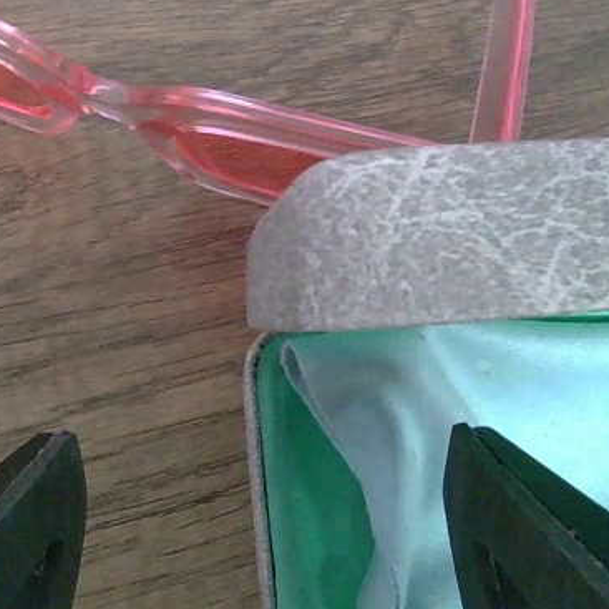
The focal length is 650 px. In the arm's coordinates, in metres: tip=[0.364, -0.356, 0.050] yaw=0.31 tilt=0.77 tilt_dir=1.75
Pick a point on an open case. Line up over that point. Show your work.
Open case: pixel (521, 234)
Going straight down, the gripper lands at: (243, 463)
Error right in the image ~ 0.017 m
Error up in the image ~ 0.021 m
Image right, in the arm's axes = (cos(yaw), sin(yaw)) = (cos(0.31), sin(0.31)) = (0.952, 0.305)
Image up, in the arm's axes = (-sin(yaw), cos(yaw)) = (-0.305, 0.952)
Move = error right * image right + error up * image up = 0.017 * (0.952, 0.305) + 0.021 * (-0.305, 0.952) = (0.010, 0.025) m
Goal = tip + move = (0.364, -0.356) + (0.010, 0.025) = (0.374, -0.331) m
Distance to move = sqrt(0.010**2 + 0.025**2) = 0.027 m
Already lined up (within 0.02 m)? 0.027 >= 0.02, so no
